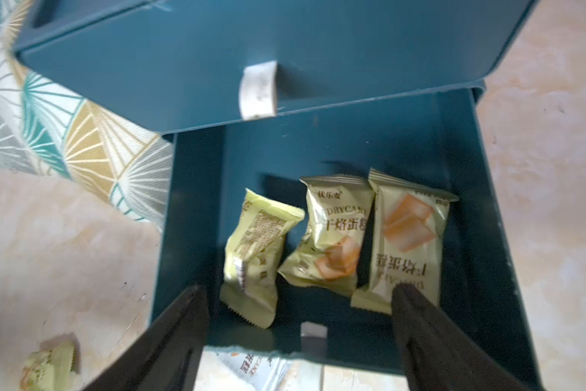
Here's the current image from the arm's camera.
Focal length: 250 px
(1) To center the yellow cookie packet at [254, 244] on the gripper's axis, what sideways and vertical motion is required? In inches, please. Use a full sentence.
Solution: In the gripper's frame, pointing the fingers straight at the yellow cookie packet at [254, 244] calls for a shift of 1.1 inches left and 1.4 inches down.
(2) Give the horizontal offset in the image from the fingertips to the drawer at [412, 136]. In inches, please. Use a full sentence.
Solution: Lining my fingers up with the drawer at [412, 136] takes a sideways move of 3.3 inches right.
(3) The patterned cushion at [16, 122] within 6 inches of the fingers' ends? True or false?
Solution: False
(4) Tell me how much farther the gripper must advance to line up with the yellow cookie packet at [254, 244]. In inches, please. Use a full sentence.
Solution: Along where the gripper points, the separation between its tips and the yellow cookie packet at [254, 244] is 2.6 inches.
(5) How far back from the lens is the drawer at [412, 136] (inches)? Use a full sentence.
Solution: From where the picture was taken, the drawer at [412, 136] is about 7.3 inches away.
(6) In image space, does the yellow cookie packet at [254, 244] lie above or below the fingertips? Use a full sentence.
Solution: The yellow cookie packet at [254, 244] appears above the fingertips in the picture.
